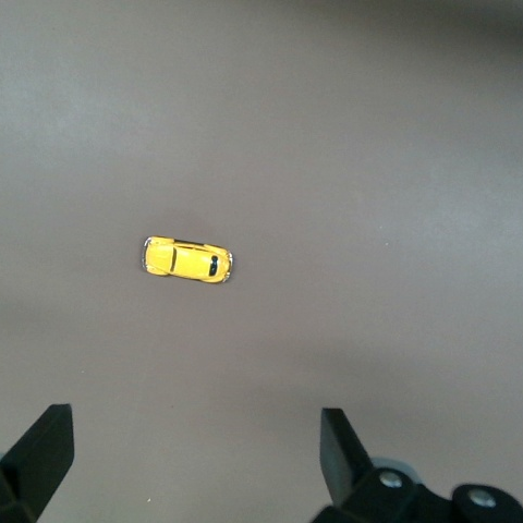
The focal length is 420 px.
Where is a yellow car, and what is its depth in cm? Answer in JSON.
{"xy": [168, 256], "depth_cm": 51.7}
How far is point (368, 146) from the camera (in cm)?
53.7
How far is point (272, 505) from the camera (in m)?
0.594
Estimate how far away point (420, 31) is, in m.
0.521
